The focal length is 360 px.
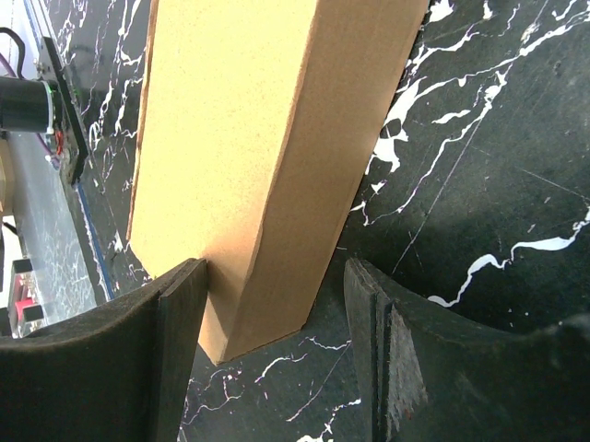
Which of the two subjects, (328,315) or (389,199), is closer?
(389,199)

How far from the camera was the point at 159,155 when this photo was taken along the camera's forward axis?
163 mm

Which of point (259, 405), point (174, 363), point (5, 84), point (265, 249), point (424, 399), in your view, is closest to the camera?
point (424, 399)

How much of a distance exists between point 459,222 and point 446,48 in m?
0.059

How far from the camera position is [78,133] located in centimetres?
41.2

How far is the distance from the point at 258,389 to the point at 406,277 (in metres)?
0.127

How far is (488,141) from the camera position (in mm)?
115

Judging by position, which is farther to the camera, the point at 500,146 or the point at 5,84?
the point at 5,84

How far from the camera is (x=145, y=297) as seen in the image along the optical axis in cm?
9.6

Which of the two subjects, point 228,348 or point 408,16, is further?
point 228,348

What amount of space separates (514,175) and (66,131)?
475 millimetres

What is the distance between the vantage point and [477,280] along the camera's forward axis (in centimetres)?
12.1

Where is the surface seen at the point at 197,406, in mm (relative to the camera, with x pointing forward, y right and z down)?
(273, -74, 138)

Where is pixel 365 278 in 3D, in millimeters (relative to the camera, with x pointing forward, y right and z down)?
(120, 23, 18)

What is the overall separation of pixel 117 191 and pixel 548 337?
1.206 feet

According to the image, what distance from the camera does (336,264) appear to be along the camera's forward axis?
6.45 inches

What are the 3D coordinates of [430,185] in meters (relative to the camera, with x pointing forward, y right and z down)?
(0.129, 0.048, -0.014)

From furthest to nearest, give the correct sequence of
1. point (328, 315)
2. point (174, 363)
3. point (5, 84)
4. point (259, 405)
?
1. point (5, 84)
2. point (259, 405)
3. point (328, 315)
4. point (174, 363)

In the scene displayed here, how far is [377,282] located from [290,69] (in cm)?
6.8

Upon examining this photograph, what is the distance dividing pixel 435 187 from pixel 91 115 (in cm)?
37.9

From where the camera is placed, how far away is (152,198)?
17.2 cm

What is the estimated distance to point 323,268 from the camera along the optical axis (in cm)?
16.4

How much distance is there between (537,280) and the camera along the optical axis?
4.28 inches
